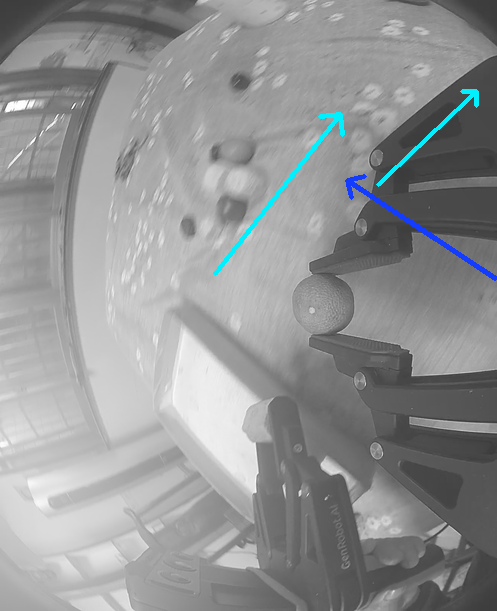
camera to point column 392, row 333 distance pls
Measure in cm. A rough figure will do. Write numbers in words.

Sixteen centimetres.

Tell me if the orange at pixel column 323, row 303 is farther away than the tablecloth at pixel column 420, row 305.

No.

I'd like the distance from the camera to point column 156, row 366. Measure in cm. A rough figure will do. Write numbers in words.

Thirty-four centimetres.

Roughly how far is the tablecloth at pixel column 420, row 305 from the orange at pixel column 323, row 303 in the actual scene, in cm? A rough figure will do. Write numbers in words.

Ten centimetres.

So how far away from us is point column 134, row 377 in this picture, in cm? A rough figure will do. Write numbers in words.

One hundred fifty-one centimetres.

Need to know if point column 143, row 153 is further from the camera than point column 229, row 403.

Yes.

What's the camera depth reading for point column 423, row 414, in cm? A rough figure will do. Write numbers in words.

Five centimetres.

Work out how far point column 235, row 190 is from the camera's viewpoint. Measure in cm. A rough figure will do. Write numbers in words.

Twenty centimetres.

